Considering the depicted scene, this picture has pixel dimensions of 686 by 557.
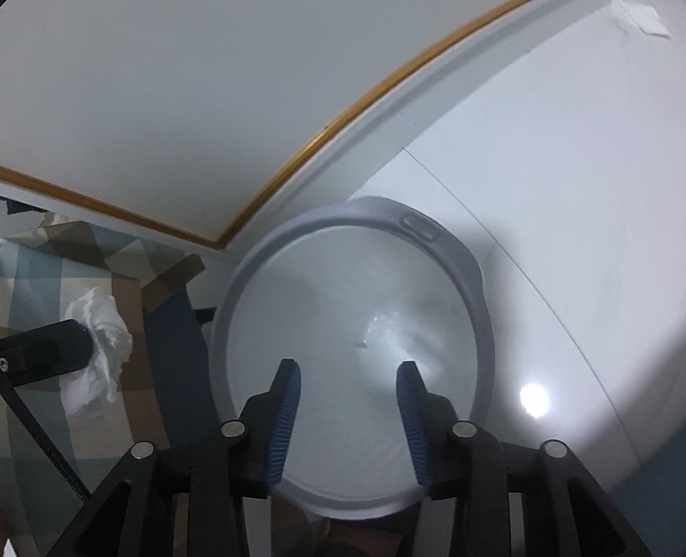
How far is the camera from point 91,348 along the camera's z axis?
103 millimetres

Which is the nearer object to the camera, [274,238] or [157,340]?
[274,238]

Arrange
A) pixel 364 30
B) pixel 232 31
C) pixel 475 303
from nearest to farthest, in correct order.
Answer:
pixel 475 303
pixel 232 31
pixel 364 30

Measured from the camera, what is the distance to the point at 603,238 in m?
0.275

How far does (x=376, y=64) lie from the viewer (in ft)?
0.966

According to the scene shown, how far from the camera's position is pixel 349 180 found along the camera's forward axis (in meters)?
0.435

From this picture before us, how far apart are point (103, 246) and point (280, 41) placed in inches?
12.86

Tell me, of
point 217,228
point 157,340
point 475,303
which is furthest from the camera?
point 217,228

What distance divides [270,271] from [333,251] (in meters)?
0.050

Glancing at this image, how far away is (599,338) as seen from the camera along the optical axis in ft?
0.859

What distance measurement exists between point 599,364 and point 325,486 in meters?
0.316

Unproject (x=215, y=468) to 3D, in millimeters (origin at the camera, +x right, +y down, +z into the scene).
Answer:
(-31, 46, 61)

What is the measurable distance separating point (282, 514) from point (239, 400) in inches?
6.16

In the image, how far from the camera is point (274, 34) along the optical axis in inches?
8.48

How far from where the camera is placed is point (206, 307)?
503 millimetres

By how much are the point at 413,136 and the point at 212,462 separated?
1.506 ft

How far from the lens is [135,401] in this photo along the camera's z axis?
0.231m

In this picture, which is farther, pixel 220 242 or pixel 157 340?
pixel 220 242

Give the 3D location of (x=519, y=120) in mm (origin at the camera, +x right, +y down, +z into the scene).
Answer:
(248, -227, 350)

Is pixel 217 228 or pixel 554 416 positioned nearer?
pixel 554 416

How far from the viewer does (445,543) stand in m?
0.285

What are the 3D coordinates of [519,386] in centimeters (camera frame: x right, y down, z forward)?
(20.3, 12.4, 30.4)

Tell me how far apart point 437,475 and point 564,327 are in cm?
32.3
